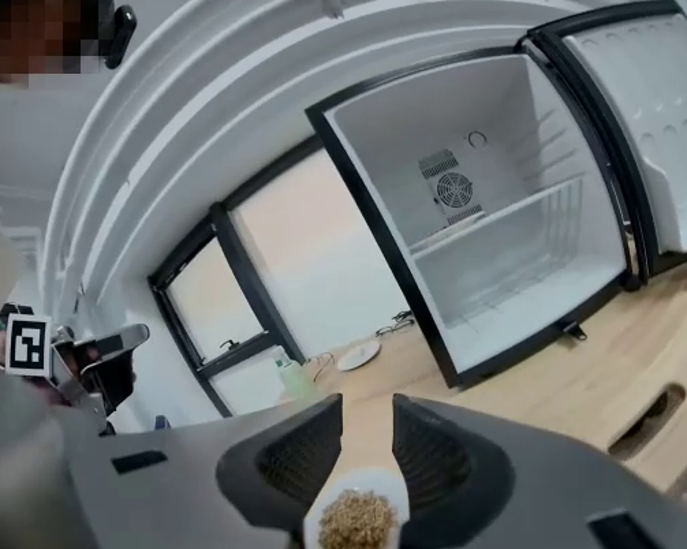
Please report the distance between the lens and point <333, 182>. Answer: about 42.8 inches
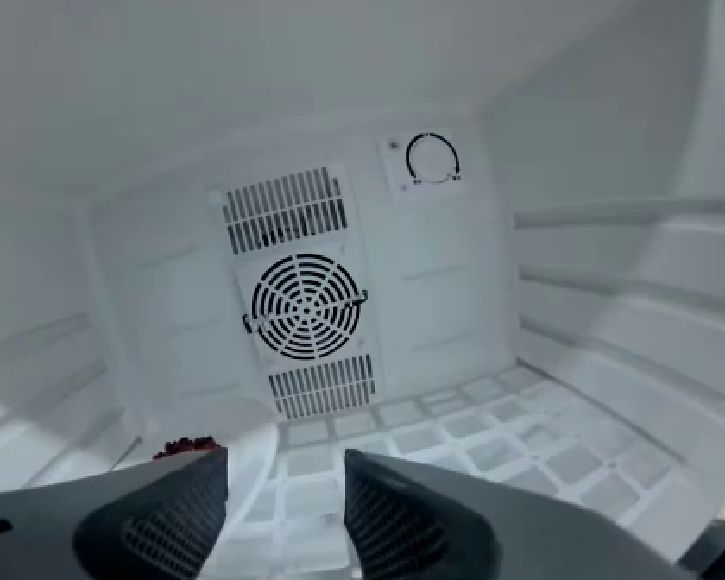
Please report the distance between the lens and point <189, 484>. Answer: about 2.2 inches
